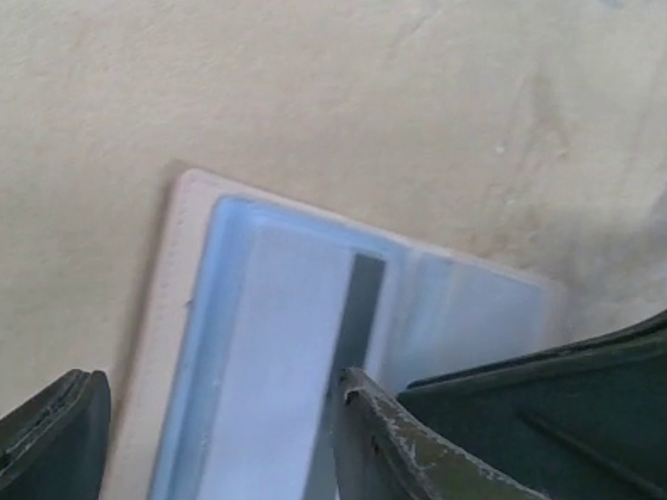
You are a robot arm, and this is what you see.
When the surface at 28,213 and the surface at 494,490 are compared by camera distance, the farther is the surface at 28,213.
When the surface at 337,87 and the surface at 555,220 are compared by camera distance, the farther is the surface at 555,220.
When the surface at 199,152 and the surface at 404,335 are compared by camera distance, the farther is the surface at 404,335.
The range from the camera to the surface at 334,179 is 23.1 cm.
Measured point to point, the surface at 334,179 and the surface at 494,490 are 15.5 cm apart.
